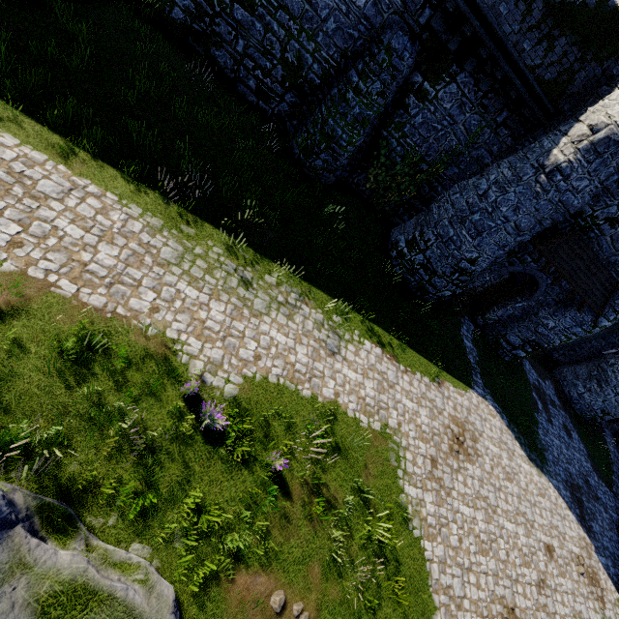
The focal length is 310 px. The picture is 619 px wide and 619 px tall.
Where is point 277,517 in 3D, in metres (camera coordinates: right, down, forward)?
(-0.71, 4.58, 6.80)

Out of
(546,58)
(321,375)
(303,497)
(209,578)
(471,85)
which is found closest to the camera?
(209,578)

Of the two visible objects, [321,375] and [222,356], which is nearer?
[222,356]

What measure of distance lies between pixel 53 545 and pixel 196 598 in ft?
8.50

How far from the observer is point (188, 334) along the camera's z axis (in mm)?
7426

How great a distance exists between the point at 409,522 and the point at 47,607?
8377 millimetres

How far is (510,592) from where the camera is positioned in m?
10.2

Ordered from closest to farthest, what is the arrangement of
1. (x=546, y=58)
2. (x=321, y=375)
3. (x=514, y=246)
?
(x=321, y=375), (x=546, y=58), (x=514, y=246)

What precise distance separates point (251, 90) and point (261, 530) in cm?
1611

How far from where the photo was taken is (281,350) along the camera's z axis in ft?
29.0

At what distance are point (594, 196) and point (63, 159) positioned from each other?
17.5 metres

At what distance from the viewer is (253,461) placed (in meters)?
7.01

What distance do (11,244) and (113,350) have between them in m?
2.84

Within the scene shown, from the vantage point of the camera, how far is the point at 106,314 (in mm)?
6555

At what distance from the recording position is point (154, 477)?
5613mm

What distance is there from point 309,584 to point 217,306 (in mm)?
6658

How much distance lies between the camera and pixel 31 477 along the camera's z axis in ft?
15.8

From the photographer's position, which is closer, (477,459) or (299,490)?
(299,490)

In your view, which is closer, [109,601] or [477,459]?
[109,601]

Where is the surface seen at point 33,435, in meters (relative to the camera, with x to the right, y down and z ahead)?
(-4.49, 2.05, 5.04)

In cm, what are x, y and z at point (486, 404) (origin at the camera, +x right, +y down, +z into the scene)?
(861, 462, 1501)

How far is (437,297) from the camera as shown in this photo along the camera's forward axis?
16094 mm

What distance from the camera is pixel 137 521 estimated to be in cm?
539
